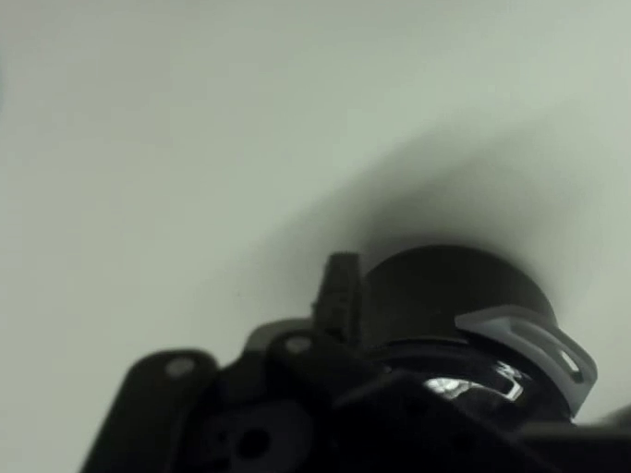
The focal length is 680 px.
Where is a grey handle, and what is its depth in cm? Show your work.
Position in the image: (511, 325)
Endpoints: (484, 309), (590, 389)
Size in the image = sqrt((590 - 484)^2 + (389 - 309)^2) = 133 px
True size ≈ 5.4 cm
Depth = focal length * true size / size in the image = 680 * 5.4 / 133 = 27.6 cm
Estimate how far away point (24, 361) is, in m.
0.408
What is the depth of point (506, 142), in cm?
30.7
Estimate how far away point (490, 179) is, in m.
0.317
